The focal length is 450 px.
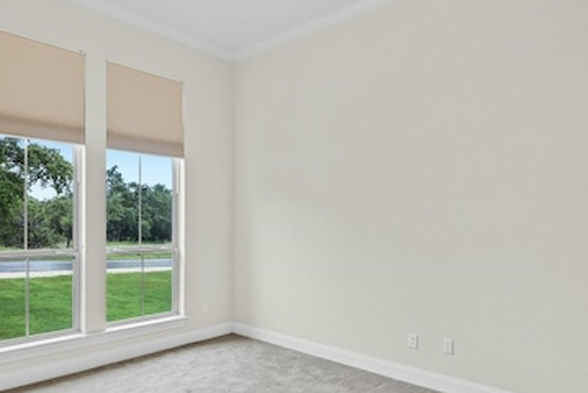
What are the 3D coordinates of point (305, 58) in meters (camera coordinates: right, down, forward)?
(0.10, -1.32, 4.45)

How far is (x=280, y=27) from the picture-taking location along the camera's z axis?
4454mm

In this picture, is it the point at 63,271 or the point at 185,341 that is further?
the point at 185,341

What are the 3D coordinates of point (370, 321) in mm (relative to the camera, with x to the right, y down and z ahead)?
(646, 1076, 3816)

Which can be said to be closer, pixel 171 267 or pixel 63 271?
pixel 63 271

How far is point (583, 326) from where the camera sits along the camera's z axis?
2818mm

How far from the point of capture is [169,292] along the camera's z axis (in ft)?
15.1

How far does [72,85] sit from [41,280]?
4685 mm

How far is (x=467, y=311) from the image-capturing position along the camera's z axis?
330cm

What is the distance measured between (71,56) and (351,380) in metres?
3.52

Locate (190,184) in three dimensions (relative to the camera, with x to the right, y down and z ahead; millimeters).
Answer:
(-1088, -117, 4668)

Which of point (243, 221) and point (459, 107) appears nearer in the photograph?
point (459, 107)

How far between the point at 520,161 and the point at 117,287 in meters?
3.94

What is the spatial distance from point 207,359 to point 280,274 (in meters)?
1.10

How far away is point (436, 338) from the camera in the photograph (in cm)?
344

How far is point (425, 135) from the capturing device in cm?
360

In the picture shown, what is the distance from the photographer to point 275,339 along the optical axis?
4519mm

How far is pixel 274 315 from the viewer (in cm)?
459

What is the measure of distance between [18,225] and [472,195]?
136 inches

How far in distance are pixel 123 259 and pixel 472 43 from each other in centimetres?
341

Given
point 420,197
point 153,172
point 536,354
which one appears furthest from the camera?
point 153,172

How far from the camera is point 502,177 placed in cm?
320

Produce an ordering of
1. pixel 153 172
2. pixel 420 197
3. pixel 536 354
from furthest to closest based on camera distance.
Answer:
pixel 153 172
pixel 420 197
pixel 536 354
